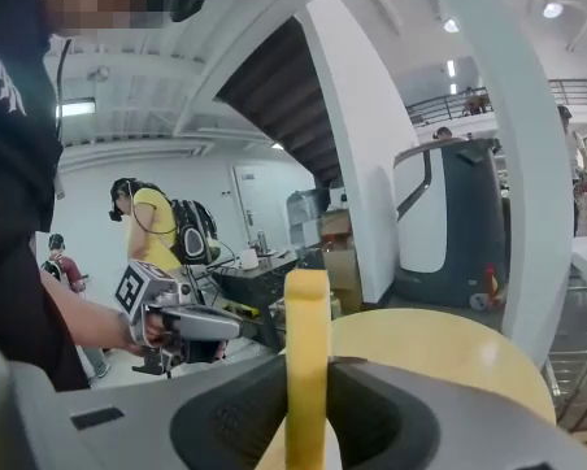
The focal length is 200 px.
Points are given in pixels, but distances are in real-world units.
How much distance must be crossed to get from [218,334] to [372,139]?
1.508 meters

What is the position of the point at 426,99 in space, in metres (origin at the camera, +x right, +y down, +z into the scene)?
(3.755, -4.088, 4.500)

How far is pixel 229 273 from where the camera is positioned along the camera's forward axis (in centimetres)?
96.0

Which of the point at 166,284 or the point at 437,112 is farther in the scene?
the point at 437,112

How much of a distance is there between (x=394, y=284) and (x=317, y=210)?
4.248 feet

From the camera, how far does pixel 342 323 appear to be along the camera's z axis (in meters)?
0.540

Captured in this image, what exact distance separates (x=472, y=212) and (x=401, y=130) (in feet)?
6.095

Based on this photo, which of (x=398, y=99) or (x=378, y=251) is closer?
(x=378, y=251)

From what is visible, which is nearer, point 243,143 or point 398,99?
point 398,99

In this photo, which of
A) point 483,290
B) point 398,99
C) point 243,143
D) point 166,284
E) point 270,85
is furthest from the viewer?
point 243,143

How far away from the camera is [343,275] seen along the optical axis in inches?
47.43

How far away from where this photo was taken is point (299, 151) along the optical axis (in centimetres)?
280.8

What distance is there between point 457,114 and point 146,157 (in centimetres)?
706.3

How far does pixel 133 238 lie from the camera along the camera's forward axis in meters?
0.811

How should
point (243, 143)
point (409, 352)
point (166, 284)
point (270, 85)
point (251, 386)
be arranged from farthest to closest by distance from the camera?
1. point (243, 143)
2. point (270, 85)
3. point (409, 352)
4. point (166, 284)
5. point (251, 386)

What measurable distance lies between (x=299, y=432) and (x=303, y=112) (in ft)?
8.605

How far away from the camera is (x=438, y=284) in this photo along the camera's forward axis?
0.990 metres

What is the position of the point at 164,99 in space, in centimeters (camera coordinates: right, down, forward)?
(-152.2, -163.3, 189.9)

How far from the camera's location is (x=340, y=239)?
1.644 metres

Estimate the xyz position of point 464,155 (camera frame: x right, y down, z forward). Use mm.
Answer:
(866, -442, 787)

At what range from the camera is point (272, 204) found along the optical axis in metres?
4.203

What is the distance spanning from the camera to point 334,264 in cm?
123.4

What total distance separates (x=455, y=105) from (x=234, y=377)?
6792 mm
